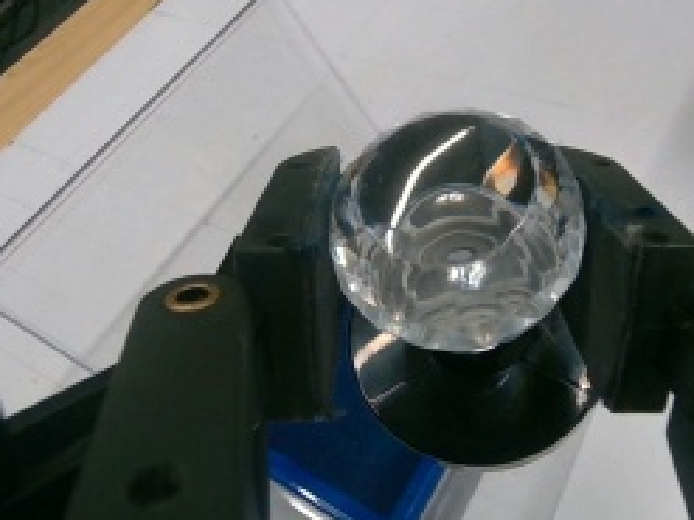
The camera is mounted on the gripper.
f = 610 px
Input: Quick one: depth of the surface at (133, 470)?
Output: Depth: 5.6 cm.
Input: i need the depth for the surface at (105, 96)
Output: About 36.3 cm.
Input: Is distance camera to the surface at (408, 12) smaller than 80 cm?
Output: yes
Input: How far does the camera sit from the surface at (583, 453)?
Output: That's 19.0 cm.
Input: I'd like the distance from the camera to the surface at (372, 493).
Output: I'd estimate 18.9 cm.
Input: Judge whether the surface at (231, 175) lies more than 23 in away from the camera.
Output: no
